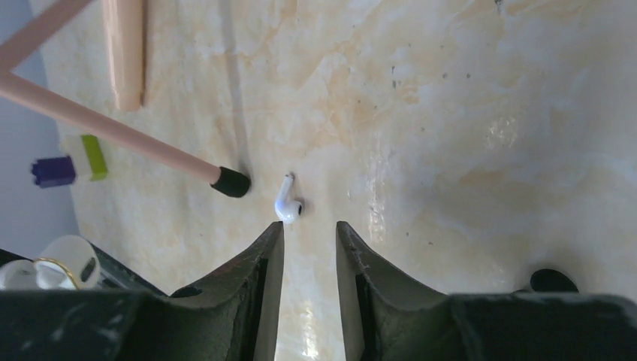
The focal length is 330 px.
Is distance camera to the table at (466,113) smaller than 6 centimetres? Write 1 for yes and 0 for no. 0
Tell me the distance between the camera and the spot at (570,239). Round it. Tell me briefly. 12 centimetres.
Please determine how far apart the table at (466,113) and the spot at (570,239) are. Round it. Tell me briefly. It's about 6 centimetres.
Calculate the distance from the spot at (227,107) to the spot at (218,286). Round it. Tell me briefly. That's roughly 20 centimetres.
